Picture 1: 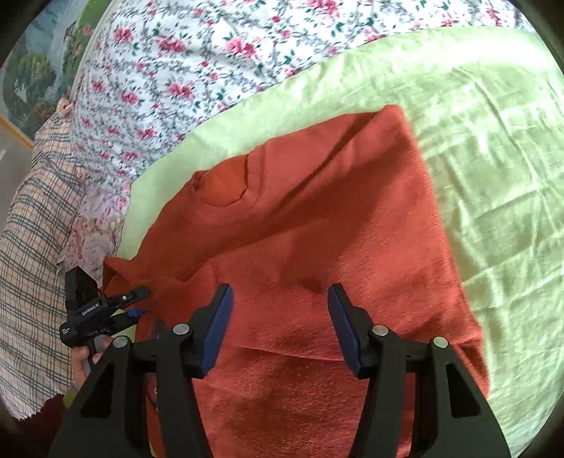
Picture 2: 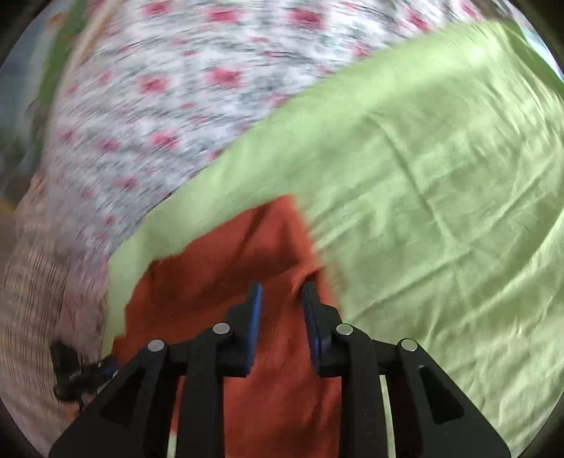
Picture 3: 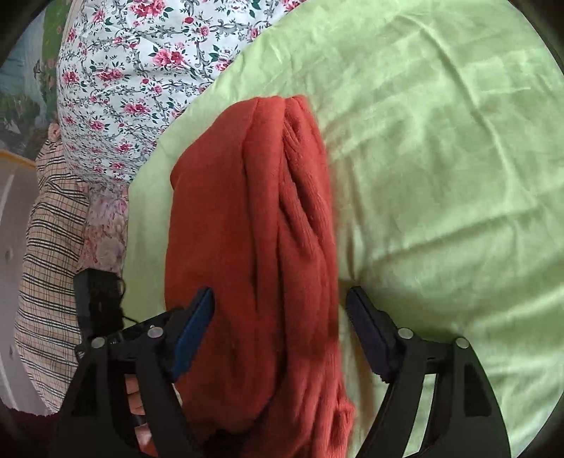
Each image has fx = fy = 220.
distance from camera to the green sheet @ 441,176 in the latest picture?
around 7.9 cm
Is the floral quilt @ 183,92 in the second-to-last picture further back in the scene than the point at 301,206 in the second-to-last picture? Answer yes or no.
yes
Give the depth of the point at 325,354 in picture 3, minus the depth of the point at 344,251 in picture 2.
-7.9 cm
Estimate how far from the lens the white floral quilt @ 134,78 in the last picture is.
around 23.1 cm
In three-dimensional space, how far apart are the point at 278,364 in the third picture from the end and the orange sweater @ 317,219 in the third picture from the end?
around 13.1 cm
